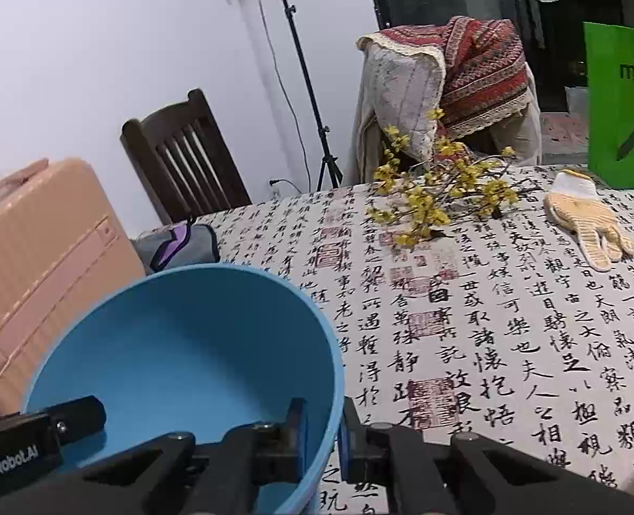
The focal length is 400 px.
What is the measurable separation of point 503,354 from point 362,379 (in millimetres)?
130

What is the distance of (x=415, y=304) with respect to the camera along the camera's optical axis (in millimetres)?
403

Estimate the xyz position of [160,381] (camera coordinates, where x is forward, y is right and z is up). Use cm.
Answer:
(19.2, -8.4, -6.4)

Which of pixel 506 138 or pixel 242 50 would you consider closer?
pixel 506 138

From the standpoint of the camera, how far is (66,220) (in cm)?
41.5

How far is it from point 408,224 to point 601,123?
0.40 meters

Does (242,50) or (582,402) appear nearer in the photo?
(582,402)

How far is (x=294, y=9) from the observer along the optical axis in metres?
1.48

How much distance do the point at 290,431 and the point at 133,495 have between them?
0.05 metres

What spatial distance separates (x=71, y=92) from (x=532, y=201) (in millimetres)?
866

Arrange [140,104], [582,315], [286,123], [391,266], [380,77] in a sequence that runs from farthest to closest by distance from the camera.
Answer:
[286,123] > [380,77] > [140,104] > [391,266] > [582,315]

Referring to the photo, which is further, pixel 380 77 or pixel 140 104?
pixel 380 77

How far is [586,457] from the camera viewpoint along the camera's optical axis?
209 millimetres

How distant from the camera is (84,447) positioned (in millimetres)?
158

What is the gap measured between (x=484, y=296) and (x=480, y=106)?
2.724 ft

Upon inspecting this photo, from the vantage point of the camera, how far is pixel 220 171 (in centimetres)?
117.2

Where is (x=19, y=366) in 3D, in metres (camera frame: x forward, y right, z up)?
(0.320, -0.318, -0.102)

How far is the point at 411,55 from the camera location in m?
0.94

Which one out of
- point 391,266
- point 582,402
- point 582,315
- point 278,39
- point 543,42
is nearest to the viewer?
point 582,402

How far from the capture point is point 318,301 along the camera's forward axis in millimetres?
449

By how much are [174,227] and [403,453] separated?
0.76 m

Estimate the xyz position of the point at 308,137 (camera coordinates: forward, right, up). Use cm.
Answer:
(183.9, -4.1, 57.6)

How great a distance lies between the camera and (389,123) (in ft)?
3.34
